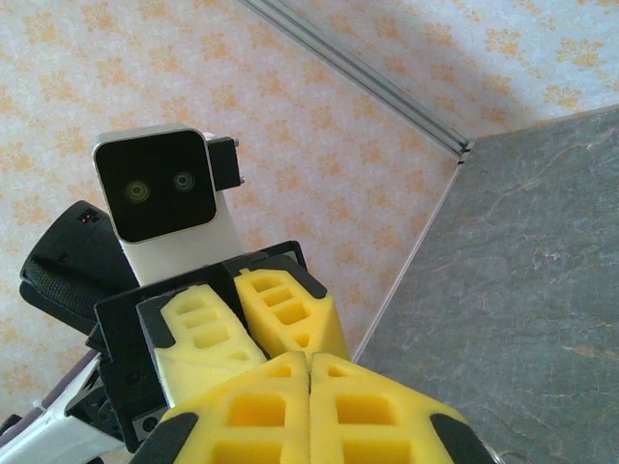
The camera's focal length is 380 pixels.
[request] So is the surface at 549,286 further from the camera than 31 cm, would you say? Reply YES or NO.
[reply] YES
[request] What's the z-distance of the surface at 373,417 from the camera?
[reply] The surface at 373,417 appears at a camera distance of 7.3 cm.
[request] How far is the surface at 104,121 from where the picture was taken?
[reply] The surface at 104,121 has a depth from the camera of 67.3 cm.
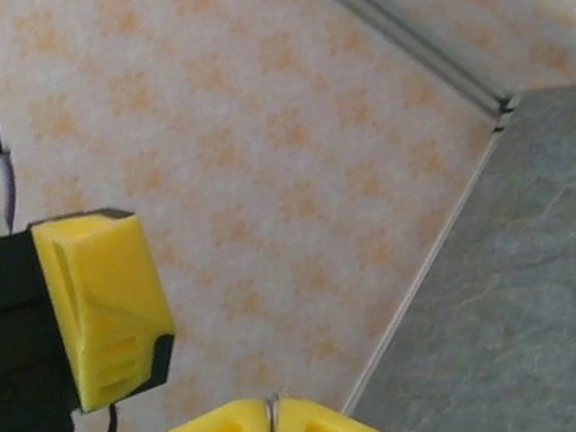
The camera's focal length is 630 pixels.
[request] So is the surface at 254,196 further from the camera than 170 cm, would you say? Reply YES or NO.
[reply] NO
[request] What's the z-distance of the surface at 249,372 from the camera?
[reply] The surface at 249,372 appears at a camera distance of 81.2 cm.
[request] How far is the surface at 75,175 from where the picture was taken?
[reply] The surface at 75,175 has a depth from the camera of 72.8 cm.
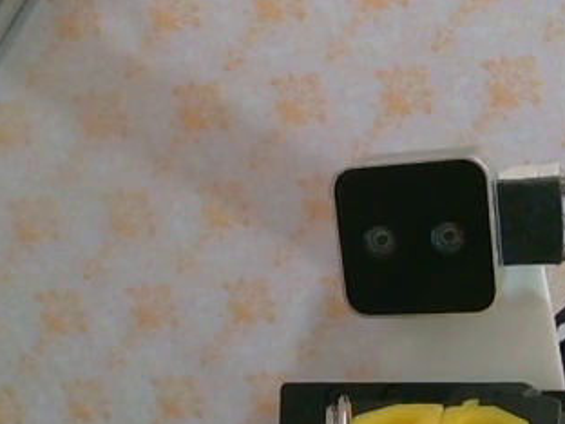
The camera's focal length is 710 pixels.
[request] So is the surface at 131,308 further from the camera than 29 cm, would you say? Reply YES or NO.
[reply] YES
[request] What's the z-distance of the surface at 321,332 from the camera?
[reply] The surface at 321,332 appears at a camera distance of 67.7 cm.
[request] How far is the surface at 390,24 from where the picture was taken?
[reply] The surface at 390,24 has a depth from the camera of 62.3 cm.
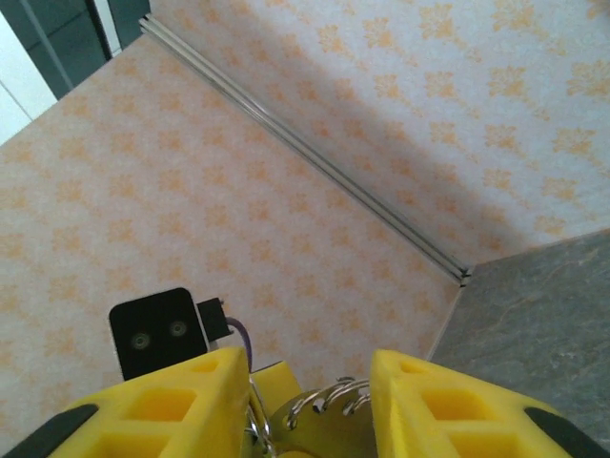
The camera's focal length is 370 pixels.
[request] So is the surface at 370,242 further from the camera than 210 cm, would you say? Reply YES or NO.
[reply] NO
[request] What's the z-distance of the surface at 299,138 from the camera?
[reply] The surface at 299,138 appears at a camera distance of 87.5 cm.
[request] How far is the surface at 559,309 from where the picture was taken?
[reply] The surface at 559,309 has a depth from the camera of 55.0 cm.
